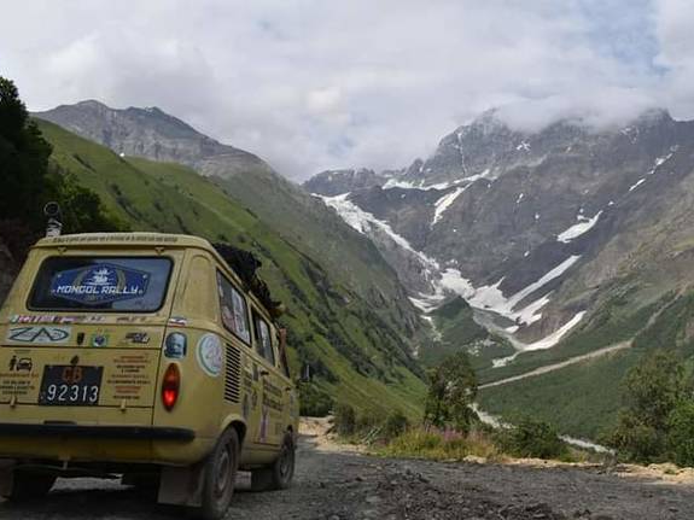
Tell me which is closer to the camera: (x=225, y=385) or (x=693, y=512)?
(x=225, y=385)

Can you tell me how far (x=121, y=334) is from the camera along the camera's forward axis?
756 centimetres

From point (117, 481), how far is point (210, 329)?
5.14 meters

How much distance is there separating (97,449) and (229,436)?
147cm

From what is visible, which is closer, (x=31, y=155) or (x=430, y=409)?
(x=31, y=155)

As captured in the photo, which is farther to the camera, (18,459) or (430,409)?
(430,409)

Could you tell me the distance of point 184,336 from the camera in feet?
24.8

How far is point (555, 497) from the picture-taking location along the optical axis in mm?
11086

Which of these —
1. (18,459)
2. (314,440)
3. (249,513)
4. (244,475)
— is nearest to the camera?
(18,459)

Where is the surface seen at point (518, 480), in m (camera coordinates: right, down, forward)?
(3.20, 4.12, 14.04)

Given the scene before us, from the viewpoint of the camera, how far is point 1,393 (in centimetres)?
746

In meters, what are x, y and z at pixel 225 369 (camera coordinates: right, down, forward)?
(-1.29, 1.16, 7.96)

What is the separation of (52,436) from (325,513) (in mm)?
3319

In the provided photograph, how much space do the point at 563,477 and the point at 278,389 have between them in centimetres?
737

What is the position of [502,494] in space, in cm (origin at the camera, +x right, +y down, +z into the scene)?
(231, 347, 1116)

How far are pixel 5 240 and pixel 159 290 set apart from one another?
25.1 m

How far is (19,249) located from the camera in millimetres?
30235

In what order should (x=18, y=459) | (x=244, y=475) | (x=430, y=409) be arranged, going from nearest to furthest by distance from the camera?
(x=18, y=459), (x=244, y=475), (x=430, y=409)

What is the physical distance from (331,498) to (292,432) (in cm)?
225

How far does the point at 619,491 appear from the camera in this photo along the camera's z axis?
1243 cm

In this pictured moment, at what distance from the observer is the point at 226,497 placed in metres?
8.30

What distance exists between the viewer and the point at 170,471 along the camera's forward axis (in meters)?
7.59

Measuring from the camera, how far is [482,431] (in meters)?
27.6
